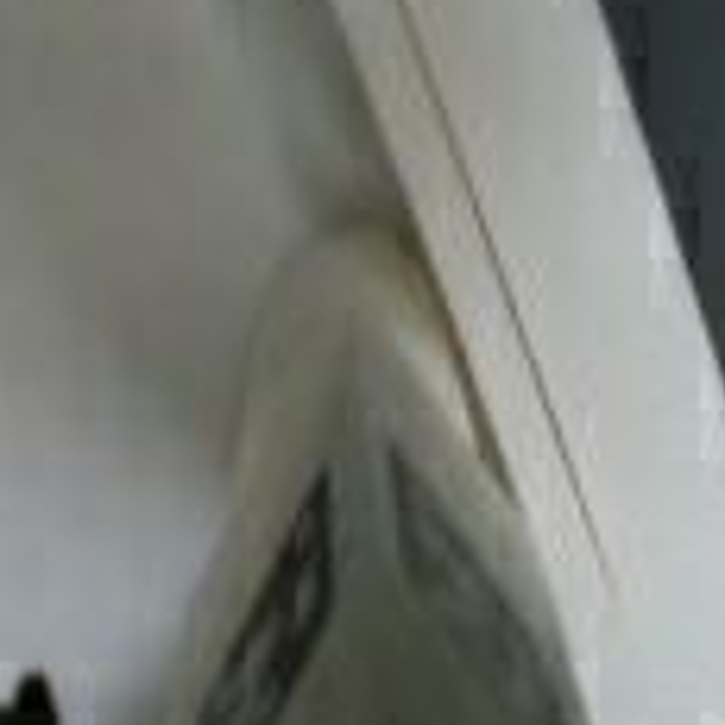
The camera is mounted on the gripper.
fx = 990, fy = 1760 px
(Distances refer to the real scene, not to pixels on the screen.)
**Question:** What's the spatial distance between the spot at (85, 532) and the spot at (141, 185)?
**Answer:** Just about 3.3 centimetres.

**Question:** What's the spatial distance between the spot at (66, 223) and the spot at (255, 381)?
**Answer:** Just about 3.1 centimetres.

**Question:** What's the spatial distance between the spot at (658, 381) and the spot at (236, 709)?
**Answer:** Just about 6.4 centimetres.

**Question:** Going by depth from the camera, is the spot at (255, 381) the nearer one relative to the spot at (356, 438)? Return a boolean.
**Answer:** False

